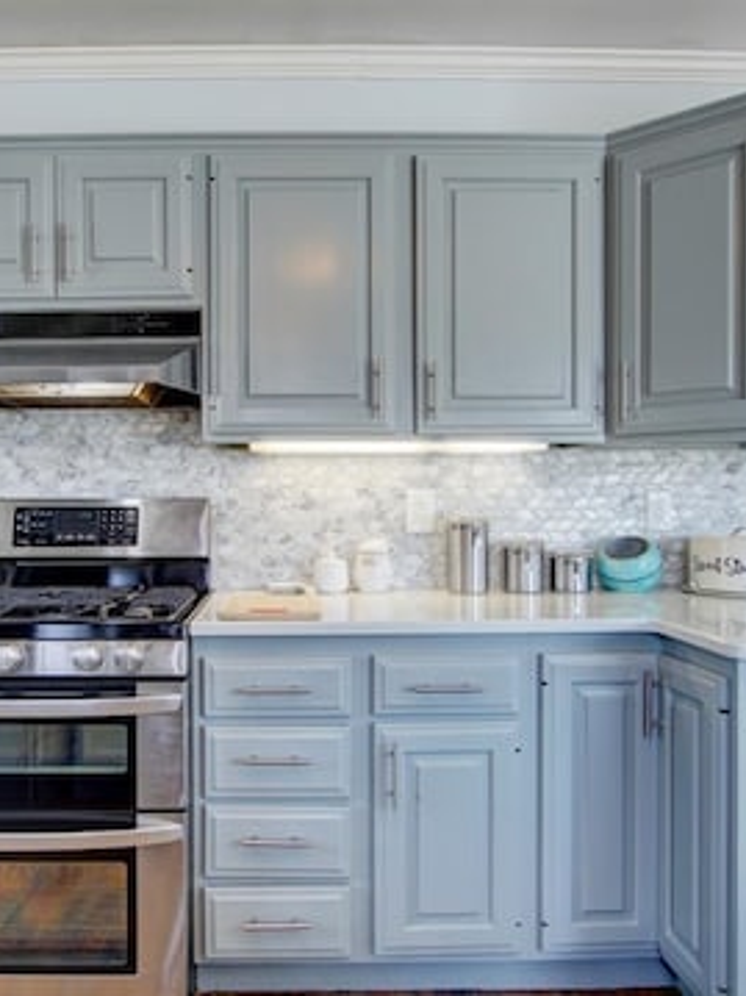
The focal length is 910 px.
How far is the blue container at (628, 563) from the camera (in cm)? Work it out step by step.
Edge pixels: (594, 563), (664, 563)
True size ≈ 20.6 cm
Size in pixels = 664 − 594 = 70 px
Distance = focal length × true size / size in pixels = 910 × 20.6 / 70 = 267.8 cm
